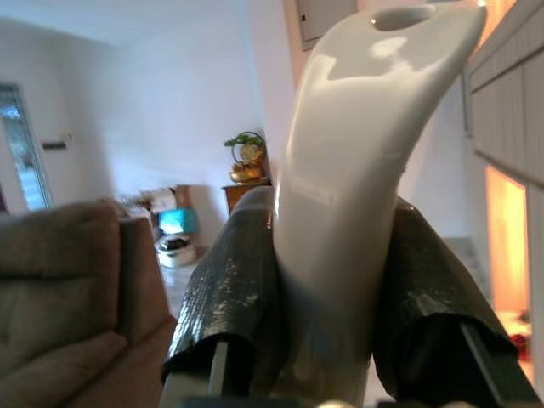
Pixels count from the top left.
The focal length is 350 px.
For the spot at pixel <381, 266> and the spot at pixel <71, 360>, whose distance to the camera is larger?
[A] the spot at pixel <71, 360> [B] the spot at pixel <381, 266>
[A] the spot at pixel <71, 360>
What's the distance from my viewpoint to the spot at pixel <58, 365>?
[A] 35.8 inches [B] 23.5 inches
[A] 35.8 inches
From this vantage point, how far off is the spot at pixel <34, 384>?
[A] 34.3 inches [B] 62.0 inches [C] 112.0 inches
[A] 34.3 inches
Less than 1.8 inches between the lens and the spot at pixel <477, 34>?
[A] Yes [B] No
[B] No
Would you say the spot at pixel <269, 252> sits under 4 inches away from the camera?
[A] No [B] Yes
[B] Yes
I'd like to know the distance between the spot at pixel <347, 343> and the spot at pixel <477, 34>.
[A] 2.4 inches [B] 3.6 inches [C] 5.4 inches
[A] 2.4 inches
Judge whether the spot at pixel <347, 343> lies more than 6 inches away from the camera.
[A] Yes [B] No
[B] No
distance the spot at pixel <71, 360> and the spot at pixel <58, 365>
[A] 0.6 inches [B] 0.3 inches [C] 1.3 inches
[C] 1.3 inches
